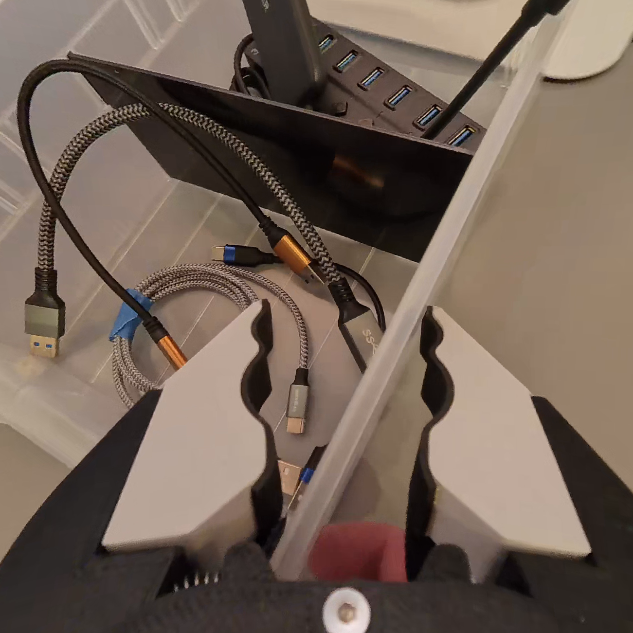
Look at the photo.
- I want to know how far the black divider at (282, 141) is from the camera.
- 17.7 centimetres
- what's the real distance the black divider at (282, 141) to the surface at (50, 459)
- 19.2 centimetres
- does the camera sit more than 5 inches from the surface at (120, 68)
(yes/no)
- yes
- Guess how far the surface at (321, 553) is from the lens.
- 15.4 centimetres
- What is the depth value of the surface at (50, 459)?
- 20.5 centimetres
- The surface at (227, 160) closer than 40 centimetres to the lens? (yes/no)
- yes
